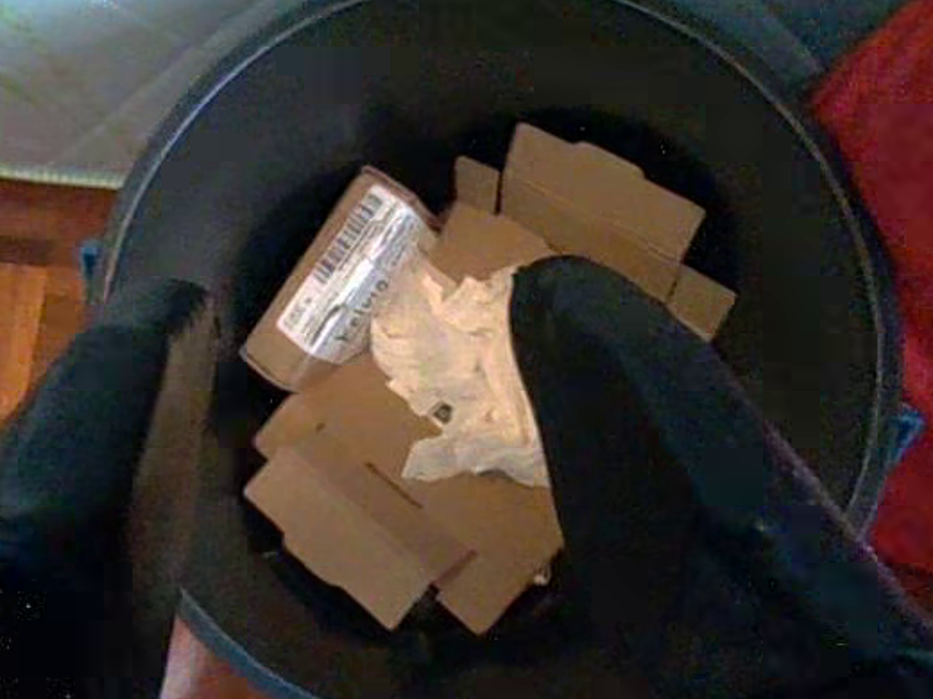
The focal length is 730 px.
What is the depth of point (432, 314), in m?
0.38
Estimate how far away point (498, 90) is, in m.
0.34
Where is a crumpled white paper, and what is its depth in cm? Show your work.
Pixel: (453, 368)
Endpoints: (437, 271), (467, 473)
Span in pixels = √((467 − 437)² + (473 − 271)²) = 204 px
Actual span ≈ 10.7 cm
Distance from the camera = focal length × actual span / span in pixels = 730 × 10.7 / 204 = 38.3 cm
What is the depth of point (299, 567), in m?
0.35
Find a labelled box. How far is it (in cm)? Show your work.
Pixel: (337, 276)
Endpoints: (276, 384), (407, 191)
Span in pixels = √((407 − 276)² + (384 − 191)²) = 233 px
Actual span ≈ 12.4 cm
Distance from the camera = focal length × actual span / span in pixels = 730 × 12.4 / 233 = 38.8 cm
